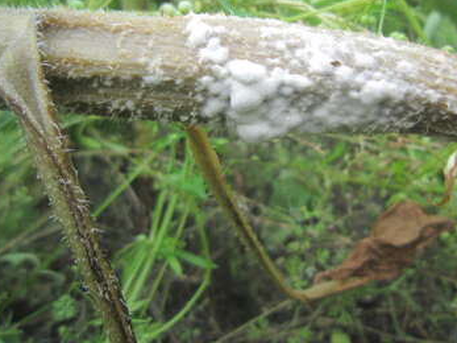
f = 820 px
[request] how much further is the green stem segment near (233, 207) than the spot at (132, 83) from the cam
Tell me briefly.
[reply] Just about 3.4cm.
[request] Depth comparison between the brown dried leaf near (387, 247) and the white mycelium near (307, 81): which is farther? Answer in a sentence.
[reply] The more distant is the brown dried leaf.
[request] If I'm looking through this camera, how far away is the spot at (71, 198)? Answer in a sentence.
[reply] The camera is 19.4cm from the spot at (71, 198).
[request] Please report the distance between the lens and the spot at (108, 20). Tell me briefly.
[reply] Looks like 20.7cm.
